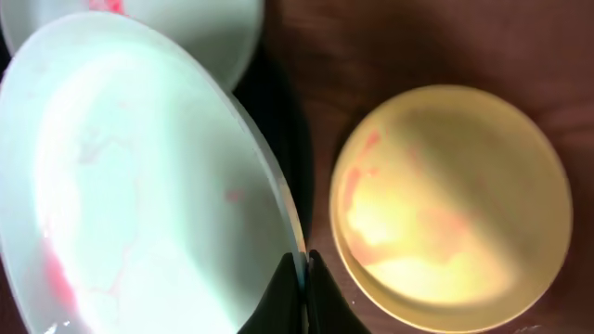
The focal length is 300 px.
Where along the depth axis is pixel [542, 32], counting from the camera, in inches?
Pixel [542, 32] sits about 10.4 in away.
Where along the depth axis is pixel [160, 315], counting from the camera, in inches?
Pixel [160, 315] sits about 5.2 in away.
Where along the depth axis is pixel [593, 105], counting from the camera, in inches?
Pixel [593, 105] sits about 10.2 in away.
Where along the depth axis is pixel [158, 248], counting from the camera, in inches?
Pixel [158, 248] sits about 5.0 in away.
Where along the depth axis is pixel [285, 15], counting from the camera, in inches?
Pixel [285, 15] sits about 10.1 in away.
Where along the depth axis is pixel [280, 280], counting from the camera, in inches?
Pixel [280, 280] sits about 2.9 in away.
